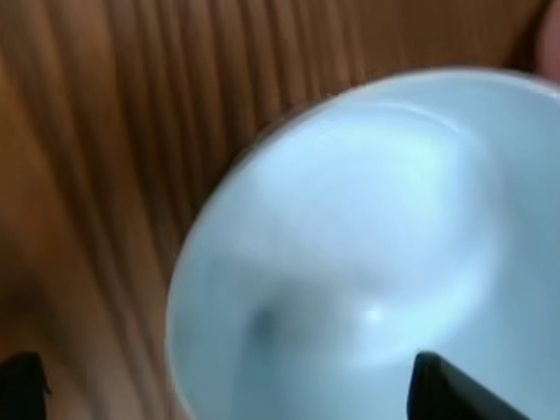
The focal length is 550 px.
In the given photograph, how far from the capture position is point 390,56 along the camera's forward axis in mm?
156

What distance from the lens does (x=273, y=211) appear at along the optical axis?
16.5 centimetres

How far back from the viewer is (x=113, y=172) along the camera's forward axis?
15.5 cm

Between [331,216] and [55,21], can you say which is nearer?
[55,21]

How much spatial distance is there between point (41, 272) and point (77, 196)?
0.03m

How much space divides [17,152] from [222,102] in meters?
0.06

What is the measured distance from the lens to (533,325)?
0.552 feet

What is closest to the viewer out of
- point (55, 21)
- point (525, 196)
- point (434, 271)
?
point (55, 21)

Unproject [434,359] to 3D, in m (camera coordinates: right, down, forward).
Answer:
(0.024, 0.024, 0.091)

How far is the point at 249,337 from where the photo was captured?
0.17 metres

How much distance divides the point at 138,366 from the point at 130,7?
0.11 meters

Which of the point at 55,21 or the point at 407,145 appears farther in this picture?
the point at 407,145

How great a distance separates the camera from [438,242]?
17.8 cm

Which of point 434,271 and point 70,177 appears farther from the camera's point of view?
point 434,271

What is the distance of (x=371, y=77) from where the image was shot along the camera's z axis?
15.7 centimetres

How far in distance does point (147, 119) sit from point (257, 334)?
7.4 cm

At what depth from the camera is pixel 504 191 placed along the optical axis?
0.542 feet

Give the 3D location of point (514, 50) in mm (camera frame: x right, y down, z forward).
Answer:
(67, -46, 161)

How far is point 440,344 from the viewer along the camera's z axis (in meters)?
0.19

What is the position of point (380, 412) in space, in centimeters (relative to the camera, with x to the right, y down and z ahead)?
(3.1, 6.3, 18.0)

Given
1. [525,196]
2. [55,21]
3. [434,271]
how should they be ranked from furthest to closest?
1. [434,271]
2. [525,196]
3. [55,21]

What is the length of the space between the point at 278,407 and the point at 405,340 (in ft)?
0.16

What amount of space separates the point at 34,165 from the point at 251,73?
0.07m
